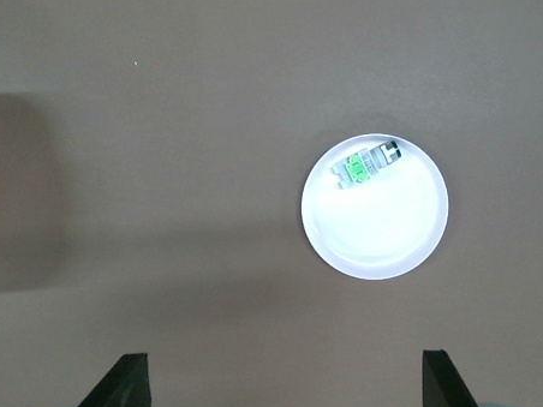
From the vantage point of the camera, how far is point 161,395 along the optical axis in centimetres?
64.6

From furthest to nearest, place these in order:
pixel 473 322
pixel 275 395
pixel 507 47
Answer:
pixel 275 395 > pixel 473 322 > pixel 507 47

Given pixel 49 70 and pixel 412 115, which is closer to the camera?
pixel 412 115

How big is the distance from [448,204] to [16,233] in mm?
566

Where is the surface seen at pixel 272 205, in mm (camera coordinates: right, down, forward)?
(2, 3, 604)

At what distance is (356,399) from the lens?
2.034ft

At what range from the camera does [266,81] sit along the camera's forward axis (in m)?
0.587

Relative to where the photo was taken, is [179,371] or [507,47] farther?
[179,371]

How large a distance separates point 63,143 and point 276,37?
30.7 cm

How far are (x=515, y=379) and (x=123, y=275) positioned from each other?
54.0 centimetres

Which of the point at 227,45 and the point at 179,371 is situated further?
the point at 179,371

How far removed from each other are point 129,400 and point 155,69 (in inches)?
20.64

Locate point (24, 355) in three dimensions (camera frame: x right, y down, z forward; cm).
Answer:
(-32.9, 20.5, 65.9)

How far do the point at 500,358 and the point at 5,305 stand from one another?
66.3 cm

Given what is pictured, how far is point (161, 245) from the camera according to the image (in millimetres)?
624

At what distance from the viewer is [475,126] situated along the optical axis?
22.27 inches

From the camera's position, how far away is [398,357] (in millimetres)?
608

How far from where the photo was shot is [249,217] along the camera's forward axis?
1.996ft

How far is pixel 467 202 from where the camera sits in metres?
0.577

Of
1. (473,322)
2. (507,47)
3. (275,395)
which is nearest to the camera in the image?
(507,47)

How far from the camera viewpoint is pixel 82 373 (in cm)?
65.4

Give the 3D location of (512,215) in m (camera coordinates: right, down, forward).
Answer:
(0.311, 0.016, 0.572)

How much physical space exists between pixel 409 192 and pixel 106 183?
15.37 inches
